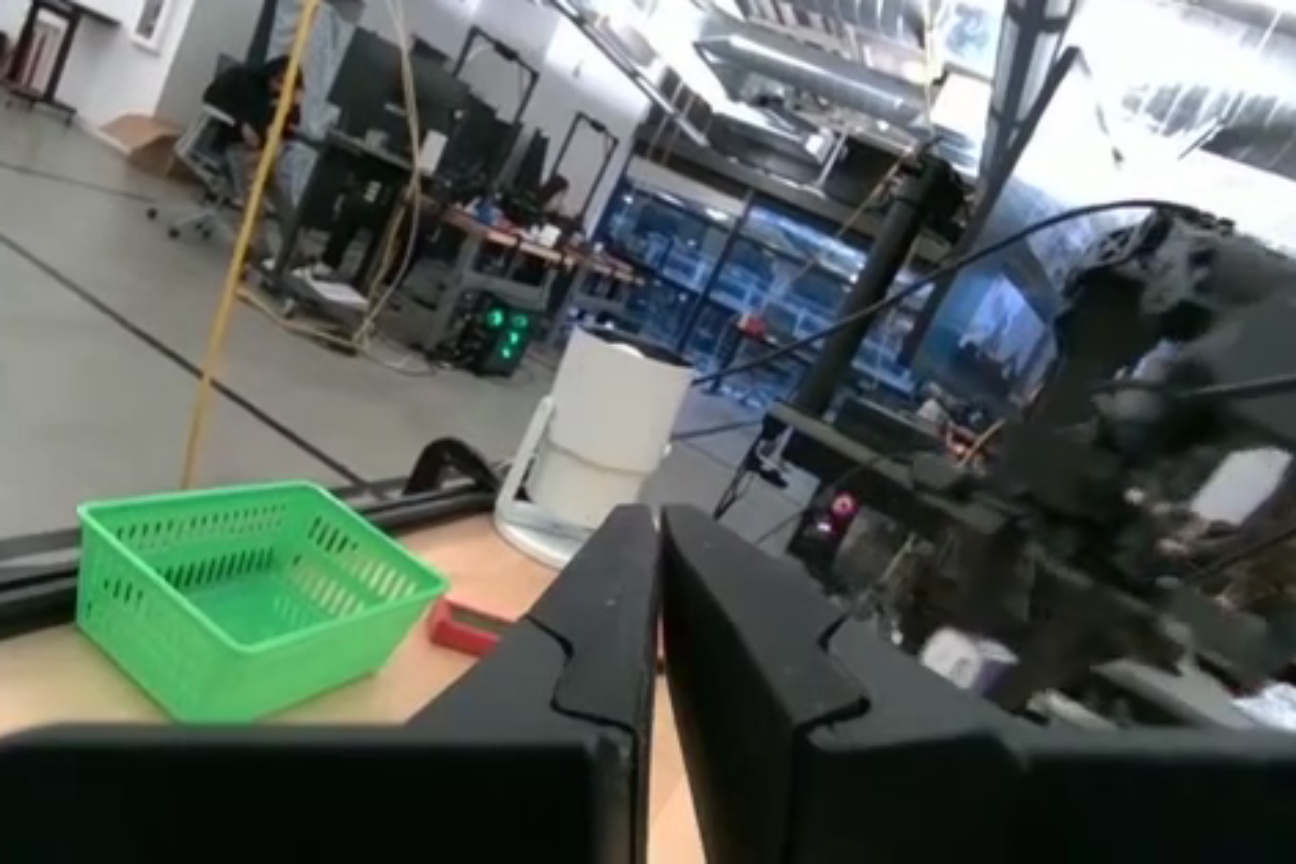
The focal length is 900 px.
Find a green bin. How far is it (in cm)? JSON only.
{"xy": [251, 598], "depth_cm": 47.0}
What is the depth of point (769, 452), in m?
1.272
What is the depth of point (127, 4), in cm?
502.4
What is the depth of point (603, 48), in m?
4.648
